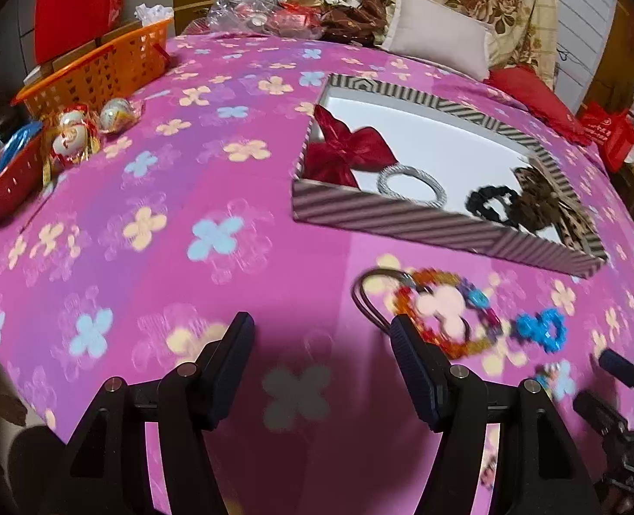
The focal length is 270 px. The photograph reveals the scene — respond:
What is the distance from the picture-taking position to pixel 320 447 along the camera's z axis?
107mm

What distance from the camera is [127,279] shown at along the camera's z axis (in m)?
0.145

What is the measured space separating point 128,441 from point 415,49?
1.030 metres

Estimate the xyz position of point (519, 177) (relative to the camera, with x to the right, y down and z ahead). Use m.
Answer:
(0.251, -0.099, 0.251)

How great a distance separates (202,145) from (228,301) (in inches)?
6.60

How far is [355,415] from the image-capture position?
0.117 m

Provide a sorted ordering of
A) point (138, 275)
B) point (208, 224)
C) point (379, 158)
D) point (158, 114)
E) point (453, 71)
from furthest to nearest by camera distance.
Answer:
point (453, 71)
point (158, 114)
point (379, 158)
point (208, 224)
point (138, 275)

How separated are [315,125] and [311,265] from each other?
116mm

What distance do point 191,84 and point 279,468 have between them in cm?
47.7

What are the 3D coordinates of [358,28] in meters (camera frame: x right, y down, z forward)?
(0.130, -0.736, 0.617)

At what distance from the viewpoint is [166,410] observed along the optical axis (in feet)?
0.185

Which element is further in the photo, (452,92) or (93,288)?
(452,92)

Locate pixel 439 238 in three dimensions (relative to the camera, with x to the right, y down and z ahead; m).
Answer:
(0.085, -0.013, 0.173)

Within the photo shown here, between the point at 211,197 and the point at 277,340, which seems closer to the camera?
the point at 277,340

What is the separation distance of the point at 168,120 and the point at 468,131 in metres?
0.393

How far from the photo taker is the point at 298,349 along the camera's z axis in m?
0.135

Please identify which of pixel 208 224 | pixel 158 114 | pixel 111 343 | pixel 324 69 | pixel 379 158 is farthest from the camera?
pixel 324 69

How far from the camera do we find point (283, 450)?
0.104 m

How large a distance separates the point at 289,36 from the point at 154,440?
94.1cm

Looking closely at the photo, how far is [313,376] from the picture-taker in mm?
127

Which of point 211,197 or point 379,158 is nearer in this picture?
point 211,197

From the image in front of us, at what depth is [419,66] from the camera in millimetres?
473

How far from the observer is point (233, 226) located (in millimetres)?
176
